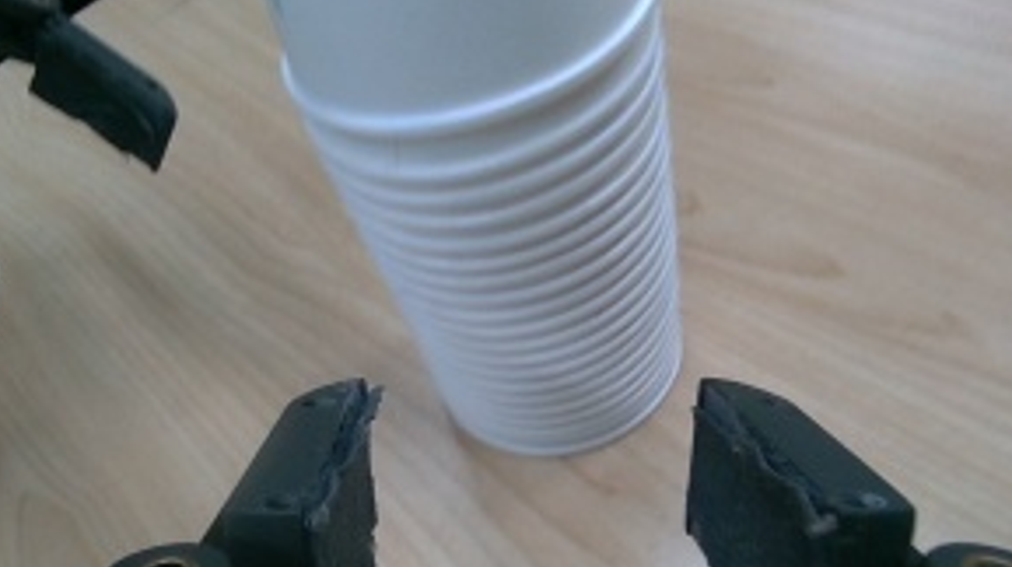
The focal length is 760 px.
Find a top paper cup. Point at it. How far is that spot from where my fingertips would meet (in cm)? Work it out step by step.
Where the fingertips would meet: at (531, 442), depth ~ 11.2 cm
Top paper cup: at (428, 54), depth ~ 11.7 cm
Ahead = object depth - fingertip depth = 11.7 - 11.2 = 0.5 cm
Right of the fingertips ~ -1.5 cm
Down from the fingertips ~ -6.0 cm
Total distance = sqrt(ahead**2 + right**2 + down**2) = sqrt(0.5**2 + (-1.5)**2 + (-6.0)**2) = 6.2 cm
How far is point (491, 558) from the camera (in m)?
0.20
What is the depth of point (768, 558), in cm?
8.1
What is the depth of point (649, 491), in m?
0.20
